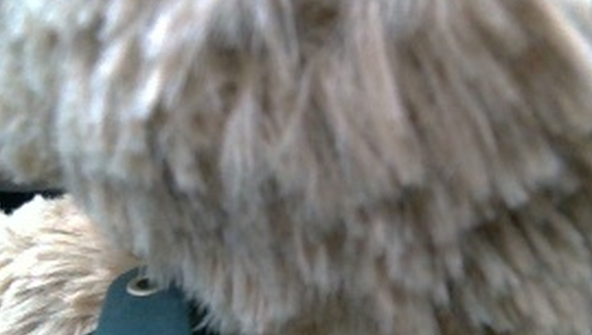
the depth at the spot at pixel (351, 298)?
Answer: It's roughly 5.9 centimeters from the lens.
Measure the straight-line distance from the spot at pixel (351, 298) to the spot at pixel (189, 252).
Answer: Roughly 2.1 centimeters.
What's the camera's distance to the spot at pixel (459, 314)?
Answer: Somewhere near 5.7 centimeters.
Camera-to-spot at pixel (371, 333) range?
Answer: Depth: 6.1 centimeters.
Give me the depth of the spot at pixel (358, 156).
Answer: Maybe 5.0 centimeters.
